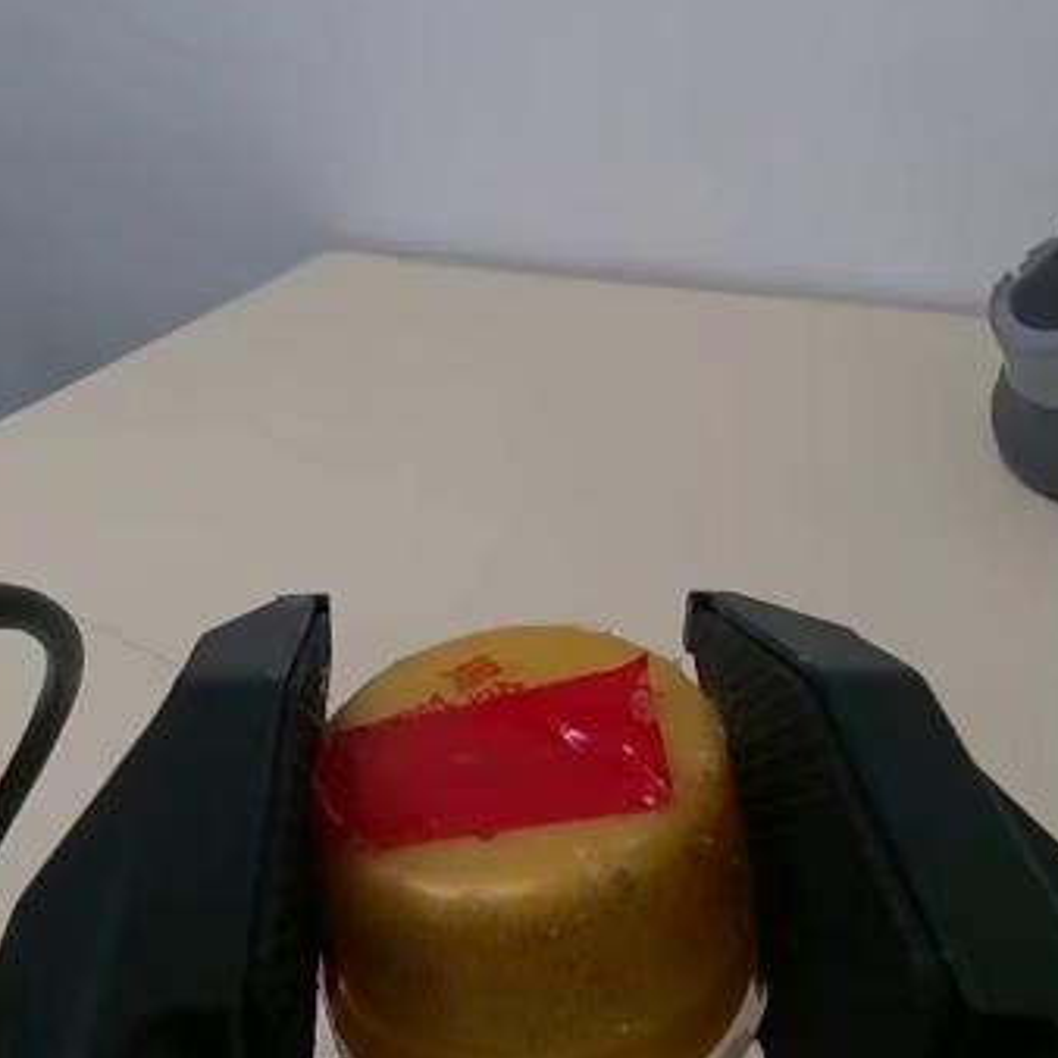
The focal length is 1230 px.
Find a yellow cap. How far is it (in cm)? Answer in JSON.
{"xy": [533, 981], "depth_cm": 7.3}
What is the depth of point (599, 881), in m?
0.072
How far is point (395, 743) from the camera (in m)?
0.084
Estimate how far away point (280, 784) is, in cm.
6.9
